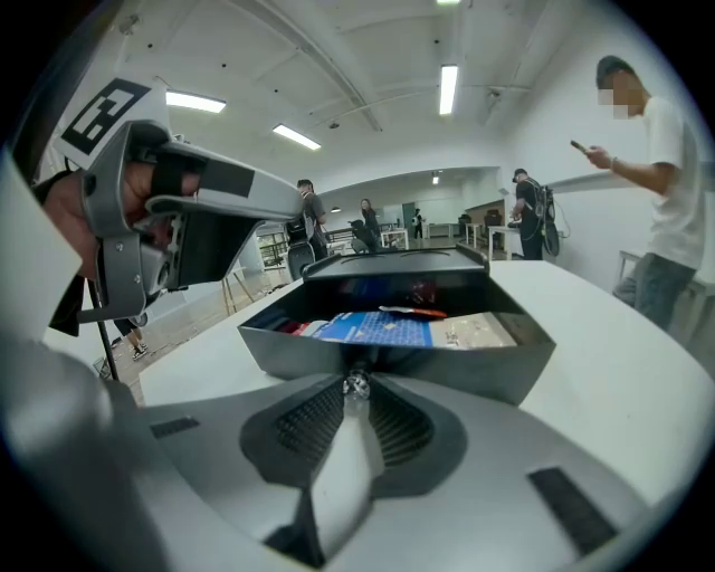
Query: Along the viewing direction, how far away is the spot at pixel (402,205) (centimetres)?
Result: about 540.4 cm
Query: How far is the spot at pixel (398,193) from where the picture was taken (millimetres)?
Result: about 5247 mm
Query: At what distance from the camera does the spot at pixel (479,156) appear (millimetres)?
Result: about 2703 mm
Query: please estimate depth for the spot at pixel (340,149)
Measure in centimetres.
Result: about 365.9 cm
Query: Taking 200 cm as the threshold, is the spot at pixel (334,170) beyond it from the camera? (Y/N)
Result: Y
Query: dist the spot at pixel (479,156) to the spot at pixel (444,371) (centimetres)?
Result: about 478.0 cm
